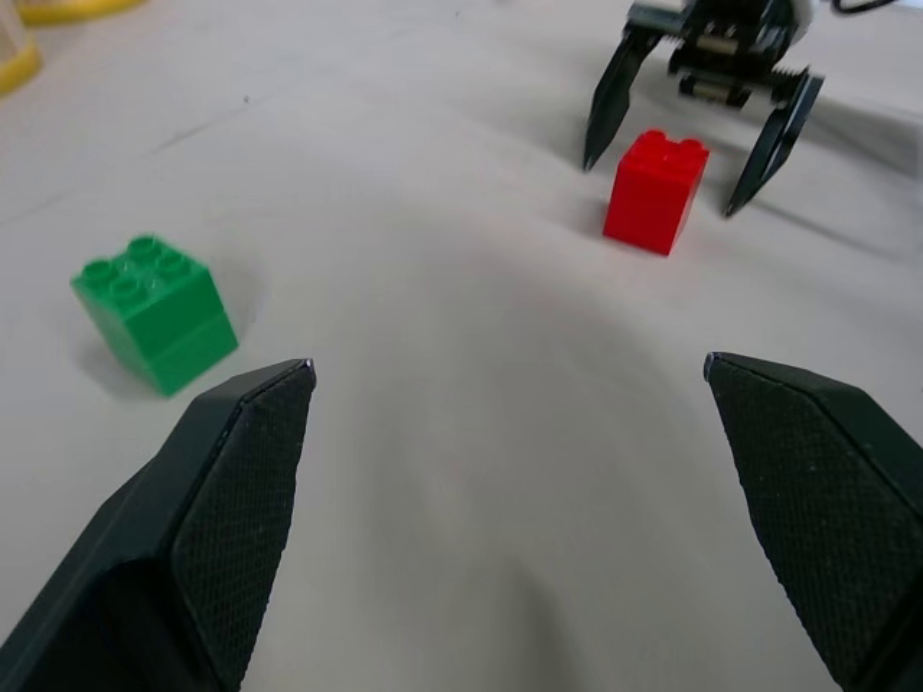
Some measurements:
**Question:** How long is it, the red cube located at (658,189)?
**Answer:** ~4.6 cm

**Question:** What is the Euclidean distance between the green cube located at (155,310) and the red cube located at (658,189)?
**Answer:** ~18.9 cm

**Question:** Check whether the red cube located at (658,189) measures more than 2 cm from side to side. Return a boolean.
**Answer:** true

